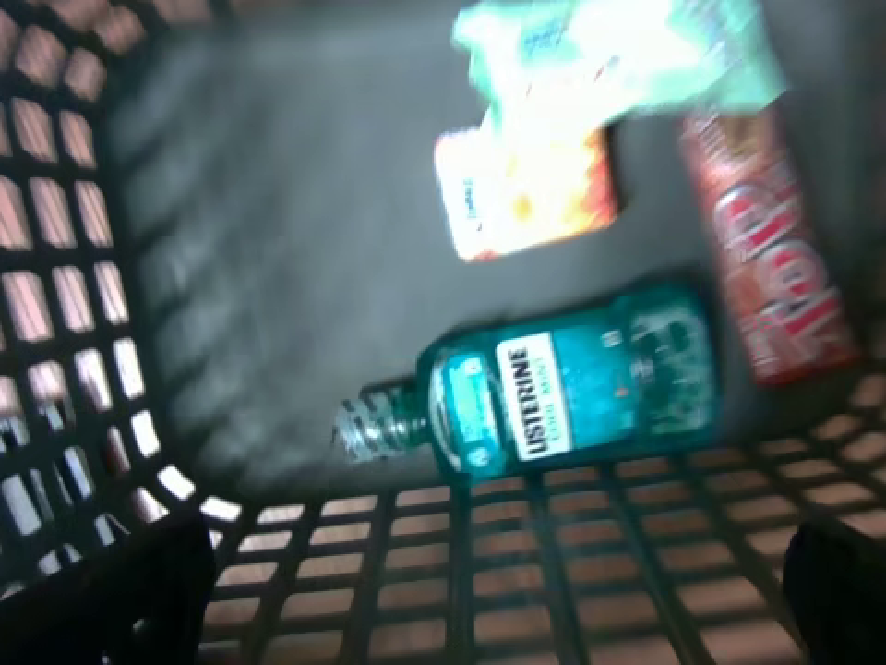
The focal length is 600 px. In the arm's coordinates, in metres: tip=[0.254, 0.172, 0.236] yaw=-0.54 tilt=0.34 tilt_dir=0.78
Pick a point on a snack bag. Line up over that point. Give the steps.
Snack bag: pixel (776, 285)
Where the gripper would land: (458, 355)
Offset right in the image ≈ 0.153 m
Offset up in the image ≈ 0.033 m
Image right, in the arm's axes = (cos(yaw), sin(yaw)) = (cos(-0.54), sin(-0.54)) = (0.858, -0.514)
Image up, in the arm's axes = (-sin(yaw), cos(yaw)) = (0.514, 0.858)
Move = offset right · image right + offset up · image up = 0.153 · (0.858, -0.514) + 0.033 · (0.514, 0.858) = (0.148, -0.050) m
Goal = tip + move = (0.254, 0.172) + (0.148, -0.050) = (0.402, 0.122) m
Distance to move = √(0.148² + (-0.050)²) = 0.156 m
Lined up before the move (within 0.02 m)? 0.156 ≥ 0.02, so no
